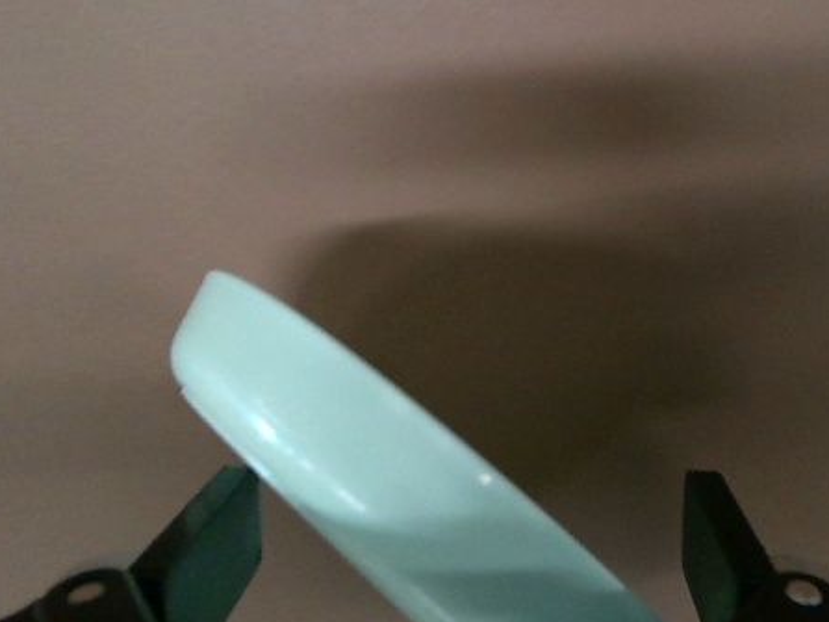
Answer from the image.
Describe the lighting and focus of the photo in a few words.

Dim, with soft shadows and slight blur

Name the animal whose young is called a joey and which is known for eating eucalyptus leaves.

The koala

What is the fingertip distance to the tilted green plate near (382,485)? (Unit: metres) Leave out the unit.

0.056

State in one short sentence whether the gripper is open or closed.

The gripper is open, with its fingers spread wide apart.

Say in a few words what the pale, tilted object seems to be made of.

Glossy plastic or glazed ceramic

